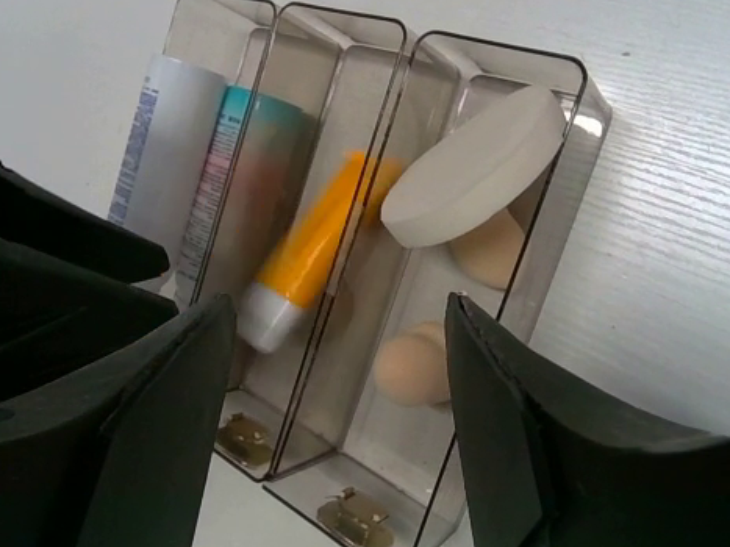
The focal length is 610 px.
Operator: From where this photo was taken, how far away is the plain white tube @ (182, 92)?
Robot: 32.6 cm
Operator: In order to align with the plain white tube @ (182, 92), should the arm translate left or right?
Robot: left
